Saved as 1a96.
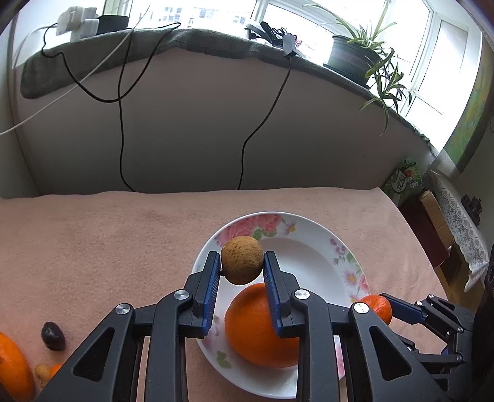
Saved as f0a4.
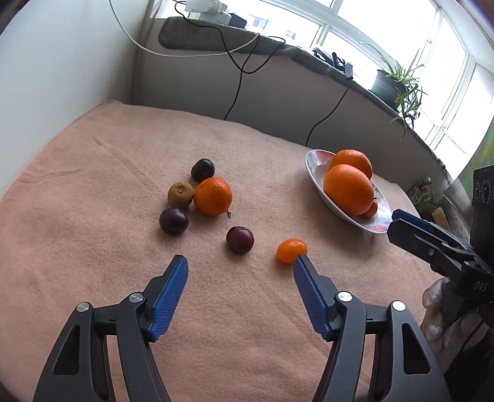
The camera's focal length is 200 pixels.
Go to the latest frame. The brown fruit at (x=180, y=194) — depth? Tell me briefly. 17.5 centimetres or so.
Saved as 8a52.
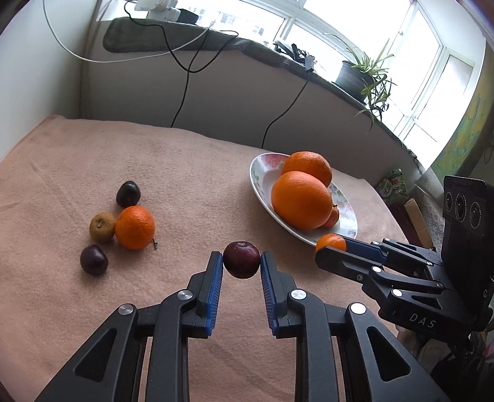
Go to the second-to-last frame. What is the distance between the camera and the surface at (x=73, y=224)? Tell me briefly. Its depth is about 12.5 centimetres.
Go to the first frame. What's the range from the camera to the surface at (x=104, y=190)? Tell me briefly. 33.7 centimetres.
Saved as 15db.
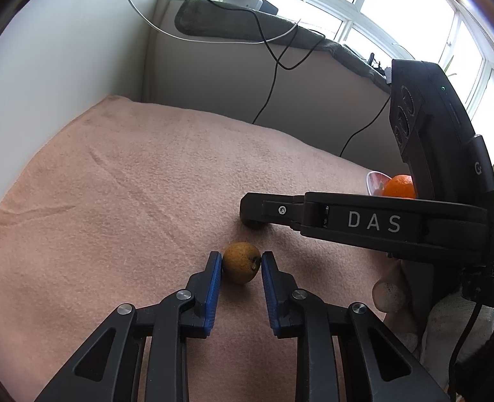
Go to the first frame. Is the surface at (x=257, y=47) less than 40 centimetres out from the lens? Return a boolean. true
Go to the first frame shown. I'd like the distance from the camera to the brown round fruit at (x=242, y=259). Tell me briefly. Estimated at 10.8 centimetres.
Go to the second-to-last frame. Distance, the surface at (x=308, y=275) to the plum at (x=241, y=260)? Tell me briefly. About 11.9 centimetres.
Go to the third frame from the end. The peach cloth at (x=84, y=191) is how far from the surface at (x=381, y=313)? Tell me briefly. Best guess: 25.2 centimetres.
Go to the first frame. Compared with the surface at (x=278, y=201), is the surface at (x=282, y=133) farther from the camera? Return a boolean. true
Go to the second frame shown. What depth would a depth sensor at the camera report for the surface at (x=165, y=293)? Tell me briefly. The depth is 7.6 centimetres.
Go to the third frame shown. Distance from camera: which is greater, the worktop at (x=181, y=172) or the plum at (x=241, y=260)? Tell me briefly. My answer is the worktop.
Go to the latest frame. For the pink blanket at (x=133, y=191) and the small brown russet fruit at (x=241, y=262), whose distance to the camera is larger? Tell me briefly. The pink blanket is the farther one.
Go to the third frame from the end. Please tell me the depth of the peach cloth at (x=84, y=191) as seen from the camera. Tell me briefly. Estimated at 15.2 centimetres.
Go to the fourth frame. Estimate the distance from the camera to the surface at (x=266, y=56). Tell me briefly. 30.8 centimetres, roughly.
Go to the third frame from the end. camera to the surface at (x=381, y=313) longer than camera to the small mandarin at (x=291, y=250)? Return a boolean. false
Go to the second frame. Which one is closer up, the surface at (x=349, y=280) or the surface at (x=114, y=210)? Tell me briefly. The surface at (x=114, y=210) is closest.
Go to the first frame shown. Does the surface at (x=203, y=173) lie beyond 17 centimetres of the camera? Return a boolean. true
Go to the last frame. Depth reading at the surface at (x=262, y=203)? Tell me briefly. About 14.3 centimetres from the camera.
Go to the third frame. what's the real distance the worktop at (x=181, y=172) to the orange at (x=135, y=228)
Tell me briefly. ~11.8 centimetres
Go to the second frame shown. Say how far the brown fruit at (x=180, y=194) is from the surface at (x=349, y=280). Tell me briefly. My estimate is 19.7 centimetres.
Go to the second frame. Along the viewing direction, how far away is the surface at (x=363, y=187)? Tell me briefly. Roughly 22.4 centimetres from the viewpoint.
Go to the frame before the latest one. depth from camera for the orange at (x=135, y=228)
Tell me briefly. 13.6 centimetres or so.
